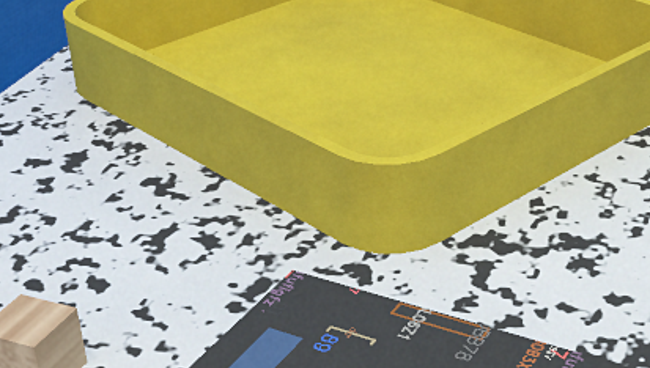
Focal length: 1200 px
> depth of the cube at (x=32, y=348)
42.2 centimeters
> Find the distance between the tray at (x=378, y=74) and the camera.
65.7 centimeters
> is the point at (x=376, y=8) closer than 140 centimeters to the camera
yes
